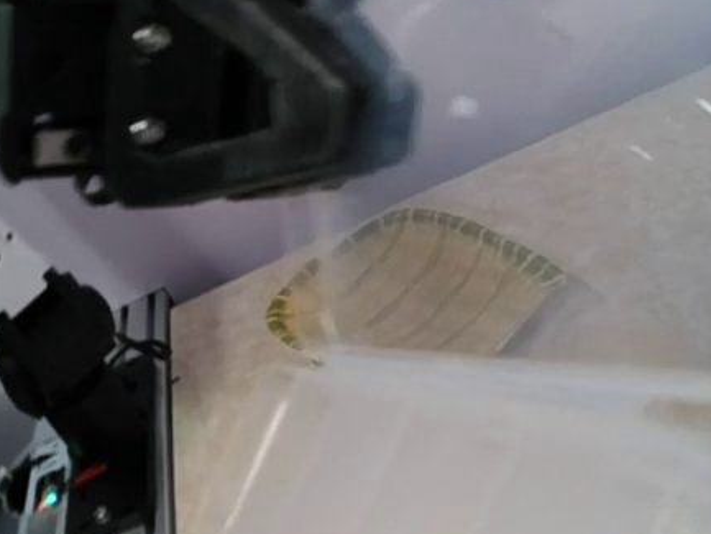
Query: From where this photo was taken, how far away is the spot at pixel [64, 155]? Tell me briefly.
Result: About 202 millimeters from the camera.
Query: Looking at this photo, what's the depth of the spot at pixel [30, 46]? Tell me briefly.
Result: Looks like 187 millimeters.
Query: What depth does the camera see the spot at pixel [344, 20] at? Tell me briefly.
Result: The spot at pixel [344, 20] sits about 160 millimeters away.
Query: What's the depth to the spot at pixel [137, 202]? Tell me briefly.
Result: Somewhere near 187 millimeters.
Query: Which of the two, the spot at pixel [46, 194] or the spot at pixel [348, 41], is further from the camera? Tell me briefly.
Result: I think the spot at pixel [46, 194].
